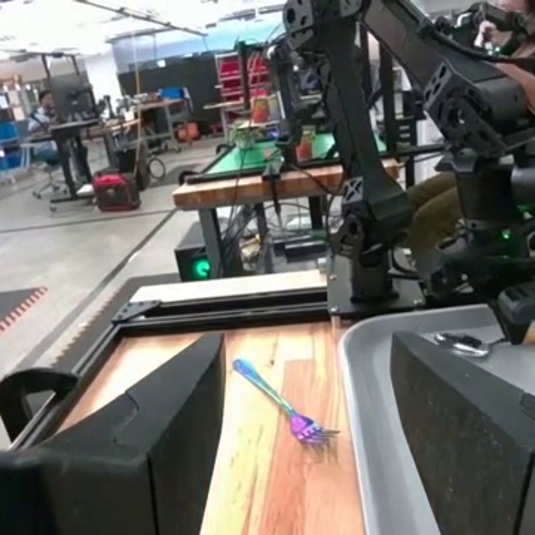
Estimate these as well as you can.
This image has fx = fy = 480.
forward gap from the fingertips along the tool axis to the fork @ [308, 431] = 11 inches
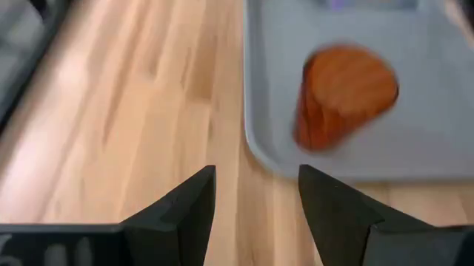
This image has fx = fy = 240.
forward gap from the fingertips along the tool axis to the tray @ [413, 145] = 8 inches
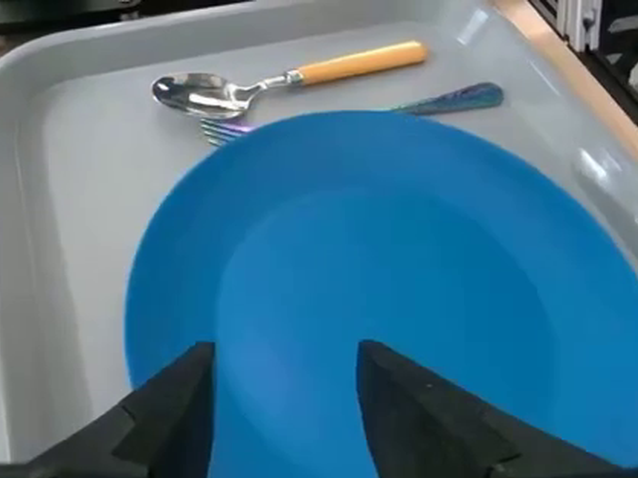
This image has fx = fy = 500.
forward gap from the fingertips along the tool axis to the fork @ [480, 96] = 10 inches
